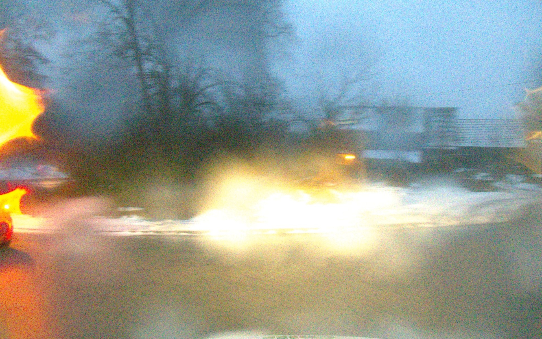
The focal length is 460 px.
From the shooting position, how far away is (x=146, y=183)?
18.5m

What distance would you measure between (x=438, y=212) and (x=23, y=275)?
10.7 meters

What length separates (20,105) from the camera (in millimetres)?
26516

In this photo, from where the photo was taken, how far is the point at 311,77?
23883mm

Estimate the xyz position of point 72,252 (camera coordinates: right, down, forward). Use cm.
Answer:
(-440, 177, 987)

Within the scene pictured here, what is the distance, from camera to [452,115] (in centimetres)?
5689

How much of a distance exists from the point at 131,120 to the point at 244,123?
24.0 ft

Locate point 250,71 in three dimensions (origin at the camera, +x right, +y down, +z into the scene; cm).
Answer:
(-171, -619, 3121)

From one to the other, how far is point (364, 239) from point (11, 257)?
761 cm

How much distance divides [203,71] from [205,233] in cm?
1777

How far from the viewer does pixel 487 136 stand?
64533 millimetres

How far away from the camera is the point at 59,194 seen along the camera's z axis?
18.6m

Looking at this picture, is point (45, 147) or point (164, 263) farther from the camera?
point (45, 147)

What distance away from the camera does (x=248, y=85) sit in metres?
26.3

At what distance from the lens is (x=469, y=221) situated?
463 inches

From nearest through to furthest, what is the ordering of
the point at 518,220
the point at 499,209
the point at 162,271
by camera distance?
the point at 162,271 < the point at 518,220 < the point at 499,209

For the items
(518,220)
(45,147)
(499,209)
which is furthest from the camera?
(45,147)

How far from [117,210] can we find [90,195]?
4.90ft

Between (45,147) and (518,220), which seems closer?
(518,220)

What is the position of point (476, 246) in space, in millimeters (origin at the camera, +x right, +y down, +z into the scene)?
(3656, 1375, 8265)

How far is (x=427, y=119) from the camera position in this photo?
57282mm

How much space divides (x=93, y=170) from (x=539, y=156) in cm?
3755

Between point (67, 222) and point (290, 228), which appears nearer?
point (290, 228)
